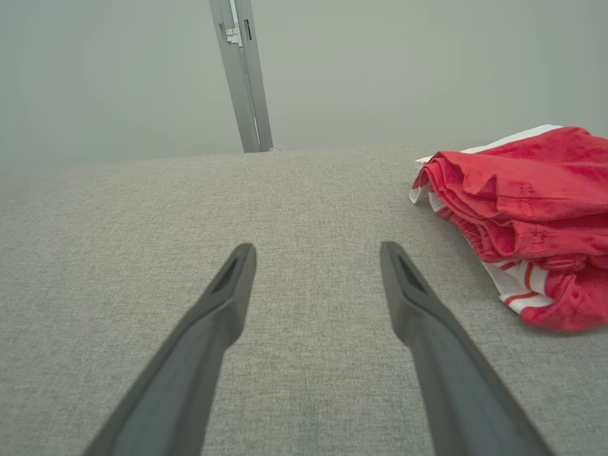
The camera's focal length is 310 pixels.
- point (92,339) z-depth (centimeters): 20.0
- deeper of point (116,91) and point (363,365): point (116,91)
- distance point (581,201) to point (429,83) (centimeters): 57.3
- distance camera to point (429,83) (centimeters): 64.0
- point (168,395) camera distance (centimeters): 6.1
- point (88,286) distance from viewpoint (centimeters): 23.5
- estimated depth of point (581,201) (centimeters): 15.7
